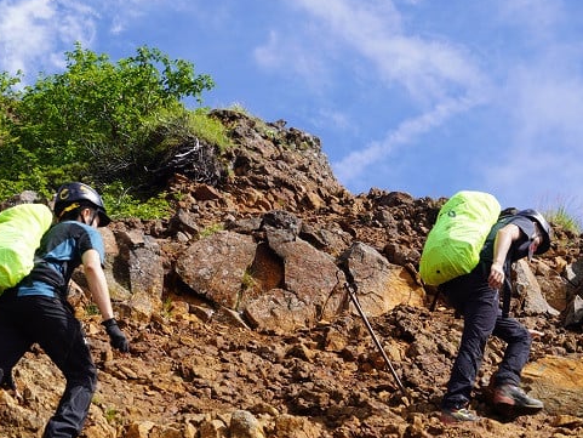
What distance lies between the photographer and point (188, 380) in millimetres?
6906

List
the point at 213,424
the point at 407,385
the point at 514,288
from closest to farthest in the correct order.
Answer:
the point at 213,424 < the point at 407,385 < the point at 514,288

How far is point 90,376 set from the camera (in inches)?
195

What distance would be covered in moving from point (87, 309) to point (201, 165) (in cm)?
640

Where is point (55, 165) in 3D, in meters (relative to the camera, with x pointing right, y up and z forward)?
(-4.44, 1.00, 15.81)

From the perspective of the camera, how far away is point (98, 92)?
16818 mm

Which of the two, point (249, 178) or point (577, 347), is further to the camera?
point (249, 178)

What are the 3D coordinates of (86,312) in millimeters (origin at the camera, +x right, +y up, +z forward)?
(-1919, -874, 7900)

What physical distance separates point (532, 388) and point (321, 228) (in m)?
4.74

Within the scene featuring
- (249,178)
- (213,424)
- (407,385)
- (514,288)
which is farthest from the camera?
(249,178)

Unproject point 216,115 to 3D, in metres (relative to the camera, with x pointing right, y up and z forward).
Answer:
(-1.51, 2.06, 16.94)

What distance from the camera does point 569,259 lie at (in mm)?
11160

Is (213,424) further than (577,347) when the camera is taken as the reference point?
No

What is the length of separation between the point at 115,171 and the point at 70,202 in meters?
9.81

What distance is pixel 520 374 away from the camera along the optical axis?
656 cm

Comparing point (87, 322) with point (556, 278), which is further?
point (556, 278)

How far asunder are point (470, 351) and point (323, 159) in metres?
11.9

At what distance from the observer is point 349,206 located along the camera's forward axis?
1379 cm

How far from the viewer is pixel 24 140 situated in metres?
17.3

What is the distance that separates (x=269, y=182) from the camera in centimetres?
1416

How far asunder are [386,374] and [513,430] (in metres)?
1.41

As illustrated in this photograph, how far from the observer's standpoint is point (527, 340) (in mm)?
6493

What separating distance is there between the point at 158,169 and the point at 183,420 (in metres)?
9.16
